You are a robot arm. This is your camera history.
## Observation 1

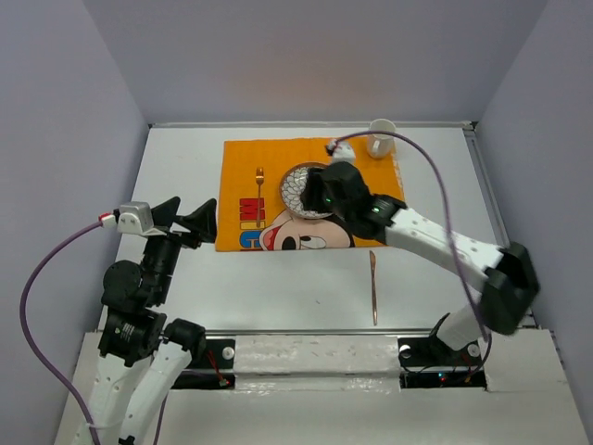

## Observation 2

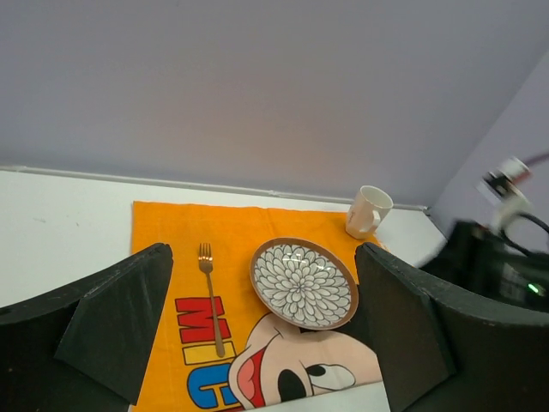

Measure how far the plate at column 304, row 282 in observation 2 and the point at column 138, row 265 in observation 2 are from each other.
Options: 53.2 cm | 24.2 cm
53.2 cm
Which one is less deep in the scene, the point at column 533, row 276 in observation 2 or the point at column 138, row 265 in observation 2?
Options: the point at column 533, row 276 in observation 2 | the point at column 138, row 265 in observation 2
the point at column 138, row 265 in observation 2
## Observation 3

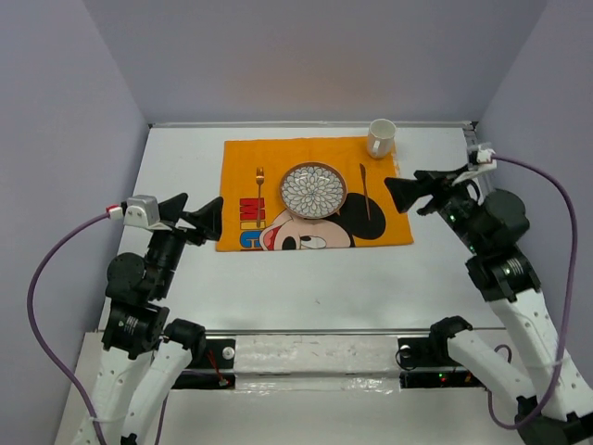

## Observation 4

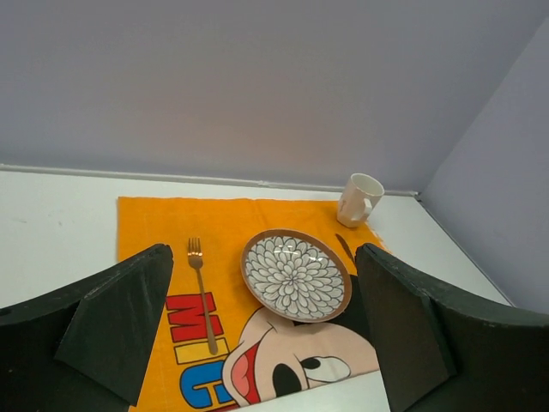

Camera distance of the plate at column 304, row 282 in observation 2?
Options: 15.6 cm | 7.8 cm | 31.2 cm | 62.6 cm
62.6 cm
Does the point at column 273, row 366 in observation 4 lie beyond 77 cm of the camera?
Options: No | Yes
No
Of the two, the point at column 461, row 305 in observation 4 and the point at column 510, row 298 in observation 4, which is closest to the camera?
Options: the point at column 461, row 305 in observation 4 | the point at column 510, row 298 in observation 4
the point at column 461, row 305 in observation 4
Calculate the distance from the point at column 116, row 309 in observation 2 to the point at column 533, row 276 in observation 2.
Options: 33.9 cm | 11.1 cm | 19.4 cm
33.9 cm
